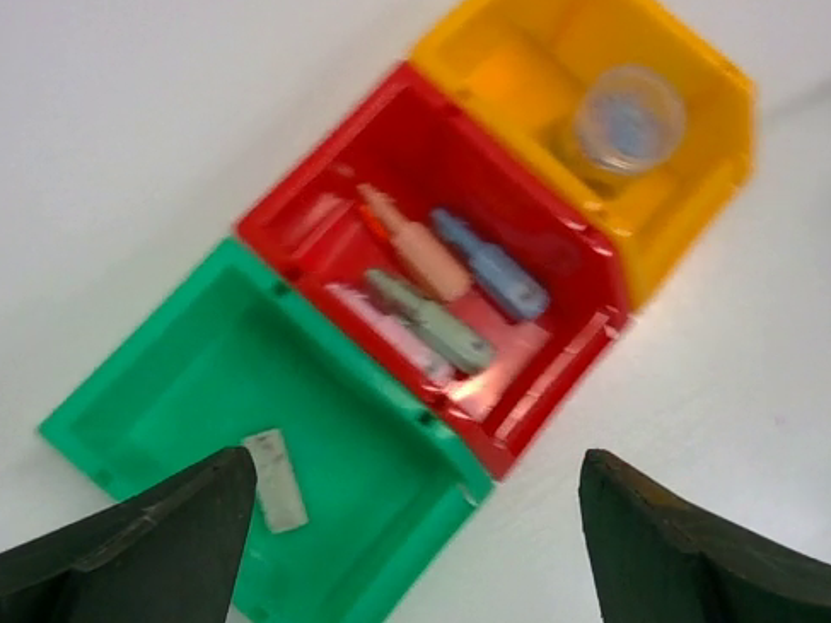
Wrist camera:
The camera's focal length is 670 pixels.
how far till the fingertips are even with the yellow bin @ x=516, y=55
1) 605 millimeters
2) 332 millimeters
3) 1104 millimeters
2) 332 millimeters
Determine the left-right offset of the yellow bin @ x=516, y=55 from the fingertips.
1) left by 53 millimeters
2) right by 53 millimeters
2) right by 53 millimeters
